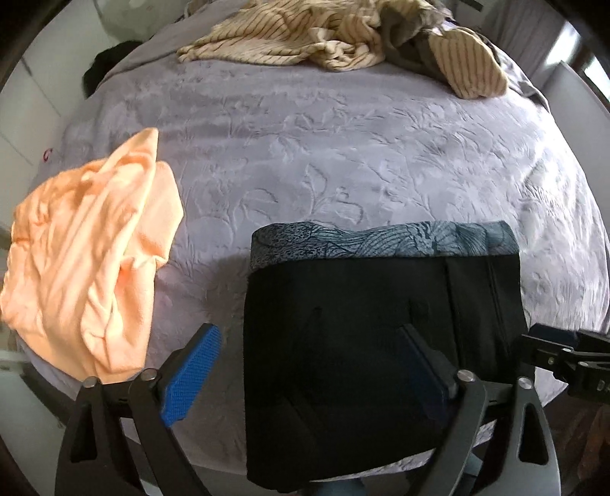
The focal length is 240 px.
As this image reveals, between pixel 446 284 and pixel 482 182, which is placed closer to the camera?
pixel 446 284

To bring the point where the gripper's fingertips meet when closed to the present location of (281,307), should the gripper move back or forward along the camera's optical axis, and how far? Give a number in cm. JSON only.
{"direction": "forward", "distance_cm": 3.2}

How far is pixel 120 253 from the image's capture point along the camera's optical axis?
20.0cm

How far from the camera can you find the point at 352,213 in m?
0.248

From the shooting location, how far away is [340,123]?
0.949 ft

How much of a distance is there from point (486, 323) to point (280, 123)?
1.119 feet

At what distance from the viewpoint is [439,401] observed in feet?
0.198

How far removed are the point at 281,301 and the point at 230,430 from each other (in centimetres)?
14.8

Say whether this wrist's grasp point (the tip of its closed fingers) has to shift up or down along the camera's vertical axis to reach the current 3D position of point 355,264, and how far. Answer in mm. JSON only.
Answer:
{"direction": "up", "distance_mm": 31}

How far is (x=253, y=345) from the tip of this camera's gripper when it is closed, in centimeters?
5.5

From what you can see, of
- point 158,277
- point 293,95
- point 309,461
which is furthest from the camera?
point 293,95

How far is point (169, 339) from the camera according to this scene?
0.653ft

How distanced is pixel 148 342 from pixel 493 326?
1.126 ft

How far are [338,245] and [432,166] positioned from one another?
0.221 m

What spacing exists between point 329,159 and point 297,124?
0.251 feet

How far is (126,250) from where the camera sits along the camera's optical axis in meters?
0.206

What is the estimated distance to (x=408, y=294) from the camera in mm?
171

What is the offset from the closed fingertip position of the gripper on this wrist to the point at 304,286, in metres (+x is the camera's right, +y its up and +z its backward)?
(0.000, 0.015, -0.037)

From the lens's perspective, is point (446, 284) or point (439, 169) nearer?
point (446, 284)

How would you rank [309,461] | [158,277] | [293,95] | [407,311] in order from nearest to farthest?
[309,461], [407,311], [158,277], [293,95]

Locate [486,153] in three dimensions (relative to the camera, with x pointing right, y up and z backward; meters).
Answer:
(0.315, 0.184, -0.287)

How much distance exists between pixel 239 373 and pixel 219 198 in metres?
0.187

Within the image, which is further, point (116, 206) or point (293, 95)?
point (293, 95)

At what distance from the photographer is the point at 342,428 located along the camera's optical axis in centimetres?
13.2

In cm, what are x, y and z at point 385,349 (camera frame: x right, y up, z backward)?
(5.9, -6.6, -15.7)

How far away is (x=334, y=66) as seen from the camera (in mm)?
330

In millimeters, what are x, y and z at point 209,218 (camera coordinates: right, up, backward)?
(-104, 44, -241)
